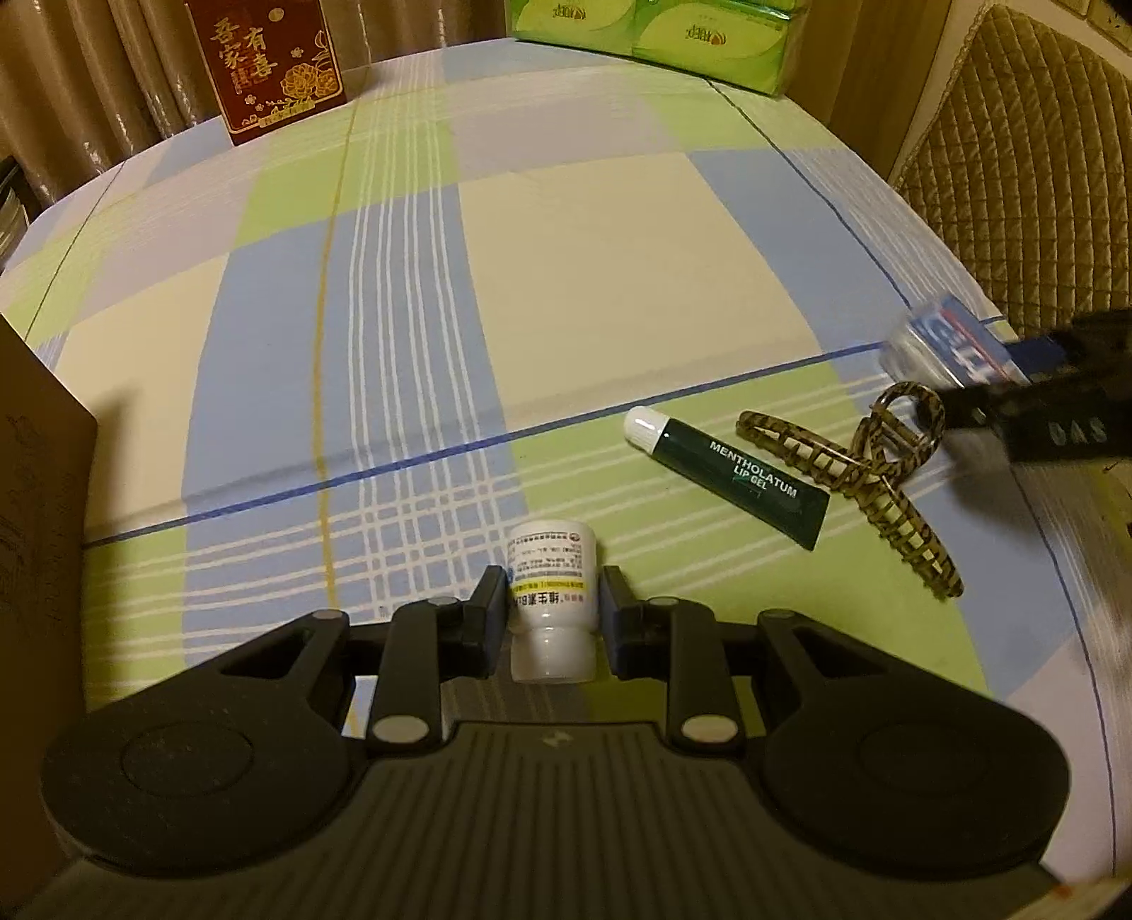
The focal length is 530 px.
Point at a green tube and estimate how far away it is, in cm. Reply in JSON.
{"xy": [736, 476], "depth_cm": 18.5}
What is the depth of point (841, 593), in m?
0.172
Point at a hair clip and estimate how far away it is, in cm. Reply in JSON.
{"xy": [860, 471], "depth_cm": 17.8}
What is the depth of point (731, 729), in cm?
5.9
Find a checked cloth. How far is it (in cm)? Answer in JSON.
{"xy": [581, 269], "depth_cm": 25.0}
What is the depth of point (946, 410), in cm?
16.8
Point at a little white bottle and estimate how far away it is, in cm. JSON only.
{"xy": [552, 602], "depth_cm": 13.5}
